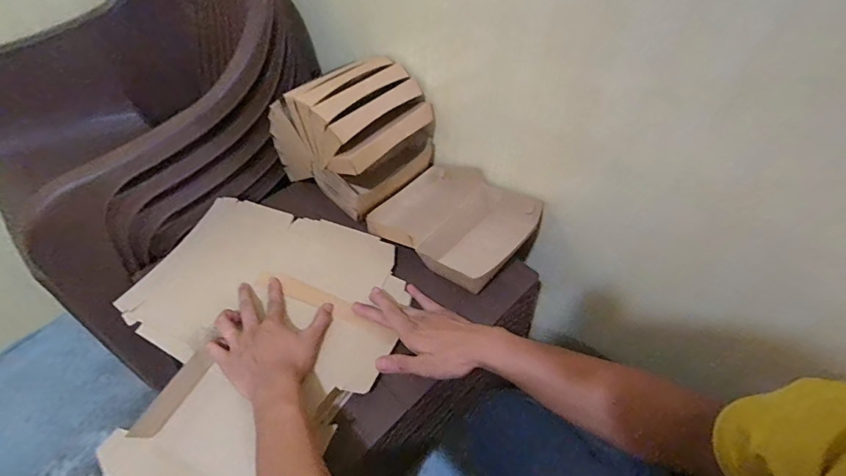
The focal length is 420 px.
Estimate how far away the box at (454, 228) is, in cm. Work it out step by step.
Edge pixels: (366, 223), (543, 203)
True size: about 28.4 cm
Size in pixels = sqrt((543 - 366)^2 + (223 - 203)^2) = 178 px
Distance = focal length * true size / size in pixels = 420 * 28.4 / 178 = 67.0 cm
